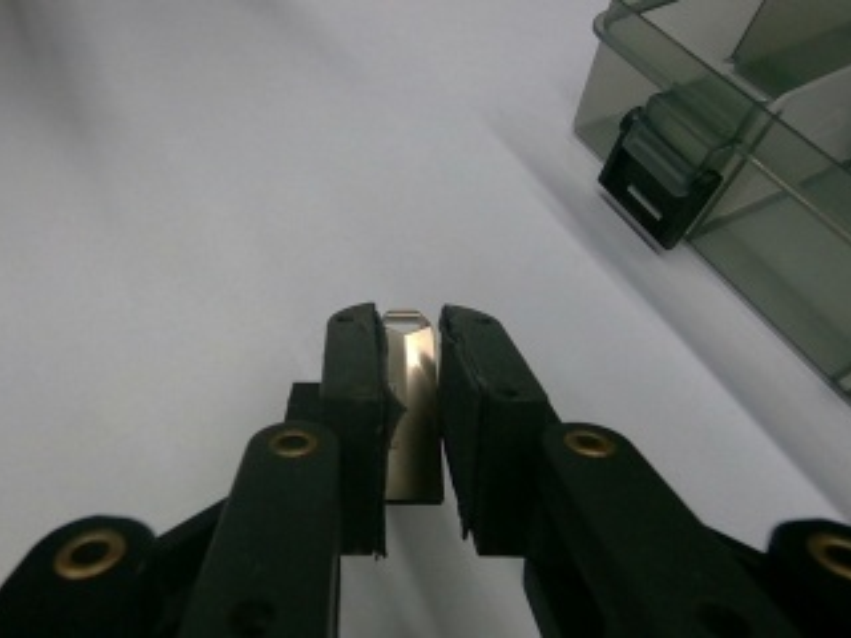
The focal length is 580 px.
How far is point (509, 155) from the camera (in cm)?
16.9
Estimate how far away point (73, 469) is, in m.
0.122
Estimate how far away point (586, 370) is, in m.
0.132
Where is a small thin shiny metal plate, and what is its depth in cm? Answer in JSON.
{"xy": [413, 479], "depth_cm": 8.8}
